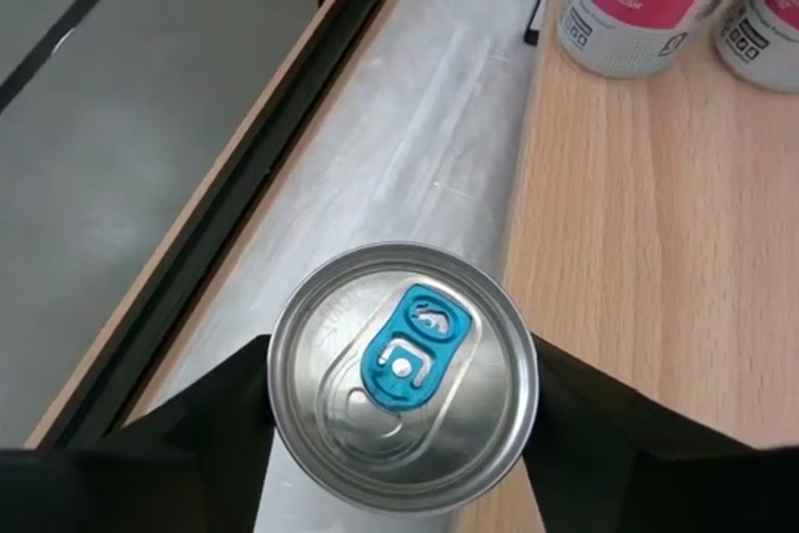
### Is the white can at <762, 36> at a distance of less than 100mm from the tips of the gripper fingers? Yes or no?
No.

